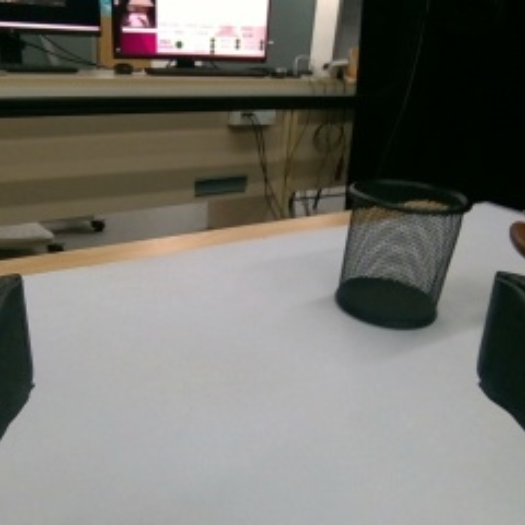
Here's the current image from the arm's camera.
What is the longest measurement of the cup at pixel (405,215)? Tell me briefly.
around 4.9 inches
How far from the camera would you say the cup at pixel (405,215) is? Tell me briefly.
Approximately 13.2 inches.
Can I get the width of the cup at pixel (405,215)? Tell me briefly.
3.0 inches, roughly.
